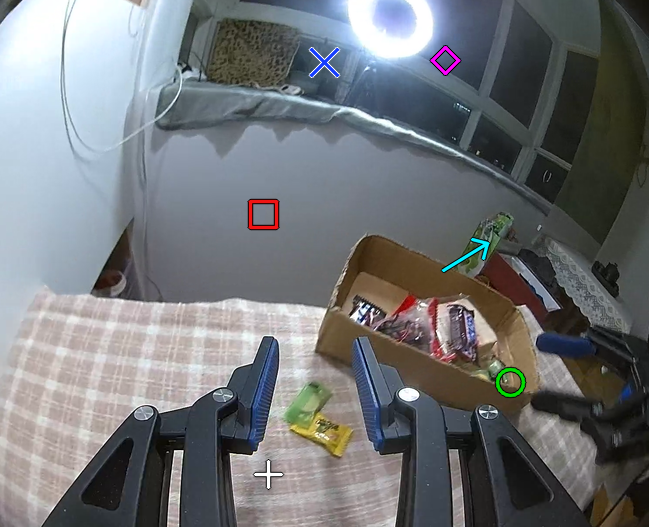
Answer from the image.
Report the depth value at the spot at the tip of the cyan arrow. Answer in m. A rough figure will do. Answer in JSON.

{"estimate_m": 0.85}

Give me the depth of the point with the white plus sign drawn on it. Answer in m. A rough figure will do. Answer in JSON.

{"estimate_m": 0.15}

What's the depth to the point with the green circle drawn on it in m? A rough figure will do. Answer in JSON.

{"estimate_m": 0.25}

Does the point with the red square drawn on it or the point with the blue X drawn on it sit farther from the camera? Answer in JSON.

{"estimate": "point with the blue X drawn on it"}

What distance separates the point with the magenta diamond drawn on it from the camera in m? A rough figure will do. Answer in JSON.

{"estimate_m": 1.11}

